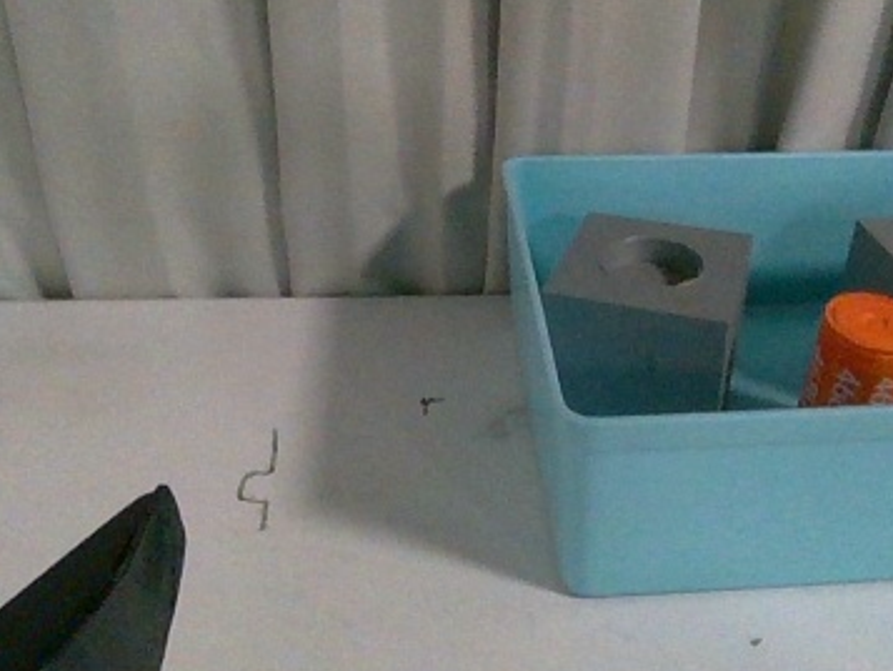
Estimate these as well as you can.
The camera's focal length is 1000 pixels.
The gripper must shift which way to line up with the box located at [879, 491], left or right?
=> right
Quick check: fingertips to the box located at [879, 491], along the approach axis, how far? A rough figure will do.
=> 22 cm
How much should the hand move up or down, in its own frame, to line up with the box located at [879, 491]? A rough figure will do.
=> 19 cm down
